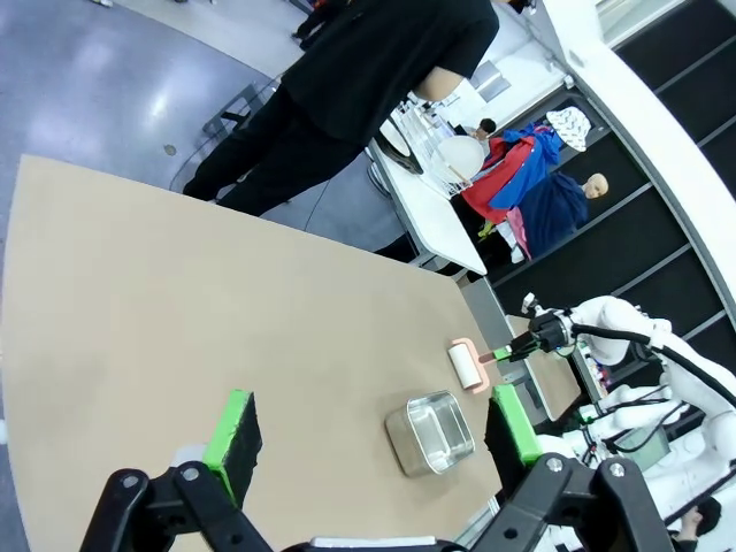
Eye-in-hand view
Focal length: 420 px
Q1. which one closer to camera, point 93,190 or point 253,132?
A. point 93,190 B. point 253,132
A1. A.

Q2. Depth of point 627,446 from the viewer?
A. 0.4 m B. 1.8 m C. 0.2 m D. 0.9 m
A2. B.

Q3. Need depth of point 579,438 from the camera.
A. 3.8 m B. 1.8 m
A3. B.

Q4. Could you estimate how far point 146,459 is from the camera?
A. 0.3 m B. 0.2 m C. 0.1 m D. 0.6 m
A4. A.

